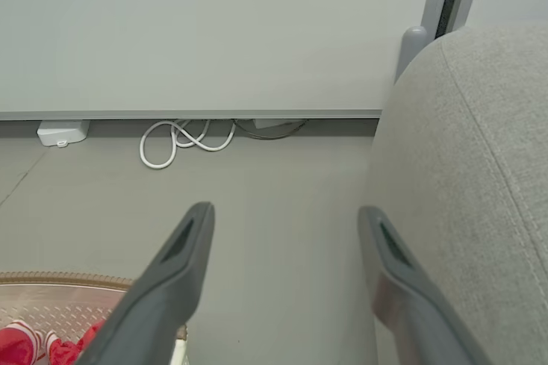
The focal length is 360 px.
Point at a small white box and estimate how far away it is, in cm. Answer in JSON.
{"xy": [61, 133], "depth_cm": 75.5}
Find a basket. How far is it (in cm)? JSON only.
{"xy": [57, 301], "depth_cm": 38.4}
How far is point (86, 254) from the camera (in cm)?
57.2
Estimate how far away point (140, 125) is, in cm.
80.8
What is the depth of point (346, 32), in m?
0.60
